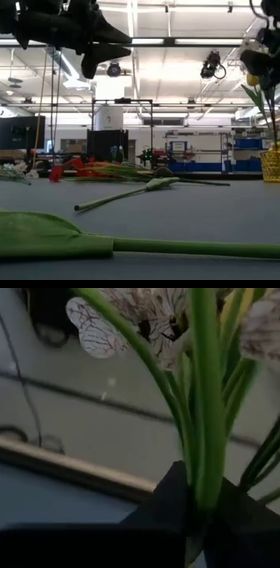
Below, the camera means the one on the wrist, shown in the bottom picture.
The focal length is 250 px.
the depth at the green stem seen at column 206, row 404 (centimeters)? About 6.8 cm.
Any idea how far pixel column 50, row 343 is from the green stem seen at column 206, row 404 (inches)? About 92.1 in.
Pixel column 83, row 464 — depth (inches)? About 15.0 in.
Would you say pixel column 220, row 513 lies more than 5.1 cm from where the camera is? Yep.
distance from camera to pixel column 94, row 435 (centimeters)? About 155.1 cm.
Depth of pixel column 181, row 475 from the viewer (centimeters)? About 8.8 cm.
